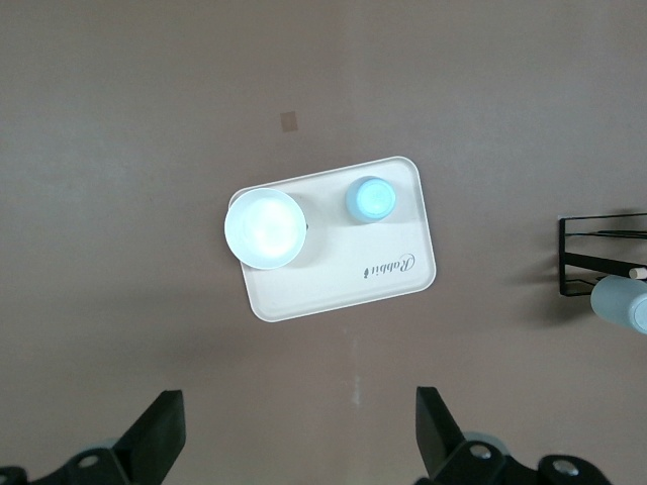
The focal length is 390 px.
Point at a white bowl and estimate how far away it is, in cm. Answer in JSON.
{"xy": [264, 221], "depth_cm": 60.9}
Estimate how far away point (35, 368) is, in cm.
64.5
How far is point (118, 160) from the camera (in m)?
0.614
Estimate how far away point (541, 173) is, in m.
0.630
